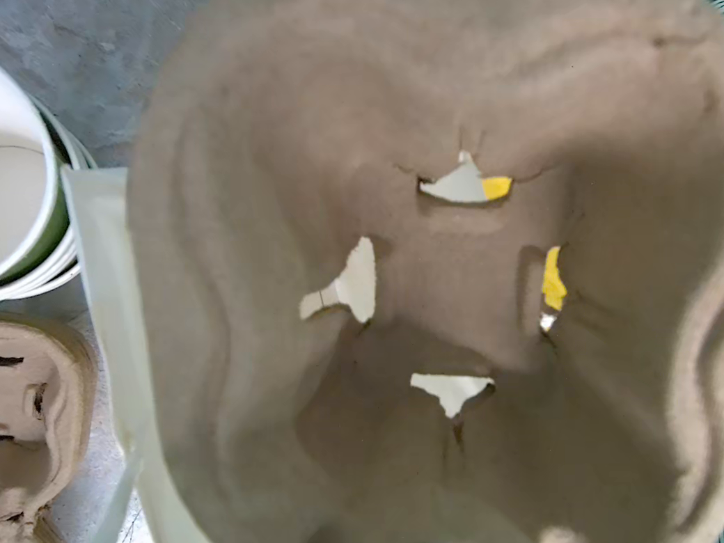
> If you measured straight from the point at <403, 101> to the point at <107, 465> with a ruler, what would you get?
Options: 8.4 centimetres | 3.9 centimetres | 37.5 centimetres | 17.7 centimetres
37.5 centimetres
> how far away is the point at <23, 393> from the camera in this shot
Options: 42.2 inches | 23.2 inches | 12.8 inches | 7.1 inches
12.8 inches
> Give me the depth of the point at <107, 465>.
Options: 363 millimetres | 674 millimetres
363 millimetres
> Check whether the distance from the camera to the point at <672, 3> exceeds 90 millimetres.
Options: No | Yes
No
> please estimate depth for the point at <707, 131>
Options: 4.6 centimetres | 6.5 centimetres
6.5 centimetres
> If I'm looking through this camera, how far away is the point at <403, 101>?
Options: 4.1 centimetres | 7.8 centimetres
7.8 centimetres
